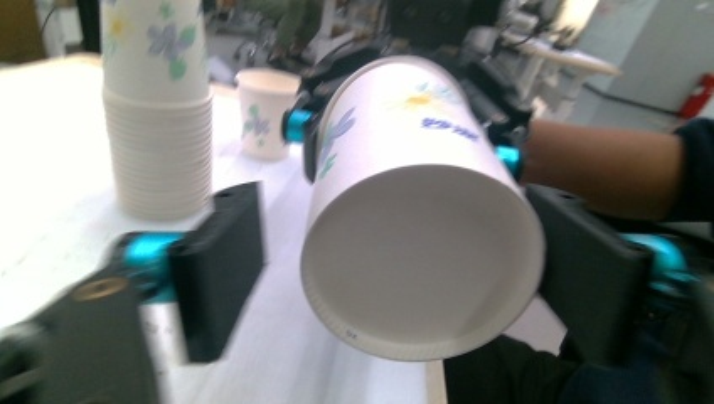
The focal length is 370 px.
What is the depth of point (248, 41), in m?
3.27
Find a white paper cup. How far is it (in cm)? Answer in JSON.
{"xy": [261, 135], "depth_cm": 38.1}
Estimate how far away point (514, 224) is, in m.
0.08
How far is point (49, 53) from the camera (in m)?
1.77
